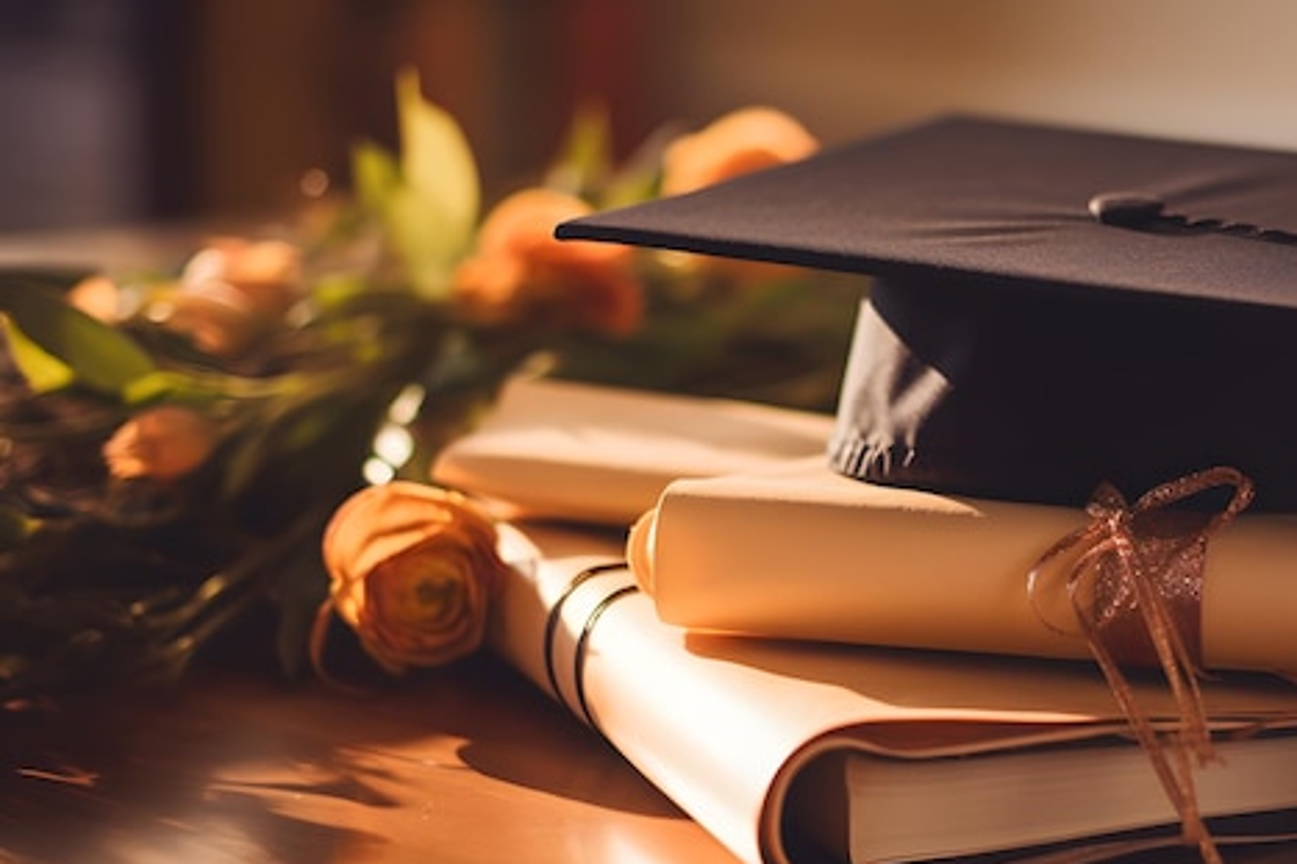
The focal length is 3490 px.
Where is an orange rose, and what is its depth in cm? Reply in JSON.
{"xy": [409, 573], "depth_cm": 102.1}
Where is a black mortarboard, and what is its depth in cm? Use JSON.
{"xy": [1126, 293], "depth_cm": 90.1}
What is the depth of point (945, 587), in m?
0.917
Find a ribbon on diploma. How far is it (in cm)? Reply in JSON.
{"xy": [1151, 612], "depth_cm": 89.6}
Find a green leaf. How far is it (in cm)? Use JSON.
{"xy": [431, 190], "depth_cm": 138.4}
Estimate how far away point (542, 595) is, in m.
1.011
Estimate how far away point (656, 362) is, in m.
1.315
